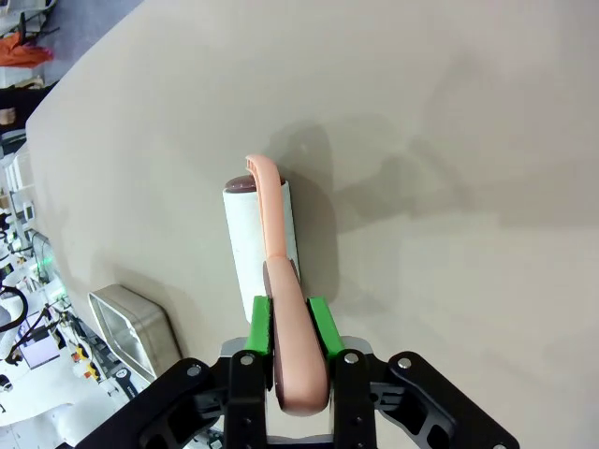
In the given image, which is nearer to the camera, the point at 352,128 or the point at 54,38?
the point at 352,128

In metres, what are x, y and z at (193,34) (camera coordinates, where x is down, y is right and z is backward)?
(-0.163, -0.089, -0.239)

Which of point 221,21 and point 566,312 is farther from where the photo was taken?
point 221,21

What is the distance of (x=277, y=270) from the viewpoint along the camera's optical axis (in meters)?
0.159

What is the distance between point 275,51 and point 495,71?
139mm

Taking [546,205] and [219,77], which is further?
[219,77]

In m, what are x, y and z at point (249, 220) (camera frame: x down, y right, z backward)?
(-0.006, -0.032, -0.207)

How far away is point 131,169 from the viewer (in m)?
0.359

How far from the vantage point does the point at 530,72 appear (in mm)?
127

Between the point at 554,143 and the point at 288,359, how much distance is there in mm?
160

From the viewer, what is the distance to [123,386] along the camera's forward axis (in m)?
0.795

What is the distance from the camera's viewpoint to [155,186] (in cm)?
33.7

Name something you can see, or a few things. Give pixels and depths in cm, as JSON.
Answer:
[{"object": "table", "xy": [449, 139], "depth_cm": 16.4}, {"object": "roller", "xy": [252, 239], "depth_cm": 20.9}]

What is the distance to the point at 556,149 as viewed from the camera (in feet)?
0.434

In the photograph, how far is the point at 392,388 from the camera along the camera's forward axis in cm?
10.1

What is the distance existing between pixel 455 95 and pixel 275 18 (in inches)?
5.03

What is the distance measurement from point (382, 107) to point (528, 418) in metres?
0.243

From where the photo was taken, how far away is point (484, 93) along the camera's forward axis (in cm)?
14.4
